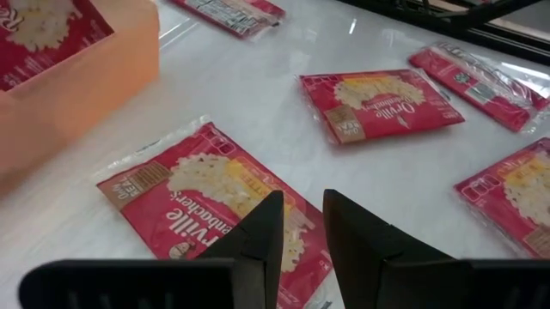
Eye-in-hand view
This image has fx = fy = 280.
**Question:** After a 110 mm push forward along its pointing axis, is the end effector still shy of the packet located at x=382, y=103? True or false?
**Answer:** true

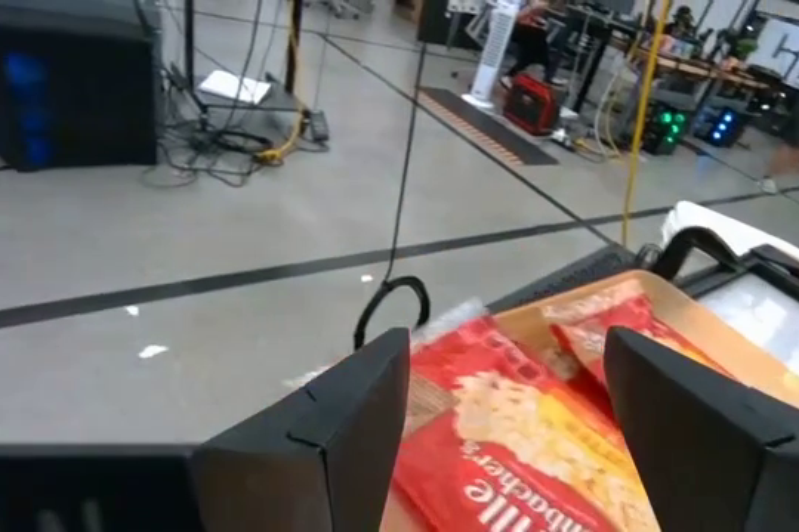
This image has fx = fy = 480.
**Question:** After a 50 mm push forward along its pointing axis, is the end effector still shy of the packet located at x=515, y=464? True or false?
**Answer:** false

